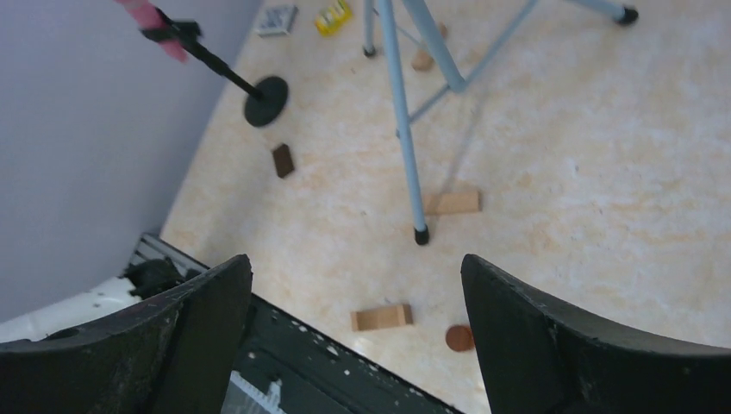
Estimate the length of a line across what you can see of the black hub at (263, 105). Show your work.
Actual size: about 10.5 cm
Edge pixels: (251, 123), (282, 79)
Apparent size = sqrt((282 - 251)^2 + (123 - 79)^2) = 54 px
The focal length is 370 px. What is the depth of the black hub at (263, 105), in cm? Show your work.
Distance from the camera = focal length * actual size / apparent size = 370 * 10.5 / 54 = 71.9 cm
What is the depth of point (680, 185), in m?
0.37
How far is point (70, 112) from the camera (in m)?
0.66
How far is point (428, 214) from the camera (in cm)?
49.7
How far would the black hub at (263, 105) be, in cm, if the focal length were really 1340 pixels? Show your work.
Distance from the camera = focal length * actual size / apparent size = 1340 * 10.5 / 54 = 260.6 cm
